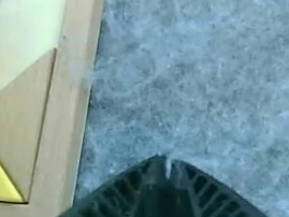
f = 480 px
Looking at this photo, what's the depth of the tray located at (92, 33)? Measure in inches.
Approx. 6.3 inches
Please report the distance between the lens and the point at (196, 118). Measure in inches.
Approx. 5.9 inches
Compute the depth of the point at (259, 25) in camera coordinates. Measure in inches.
Approx. 5.9 inches
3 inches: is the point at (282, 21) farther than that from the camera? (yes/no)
Yes
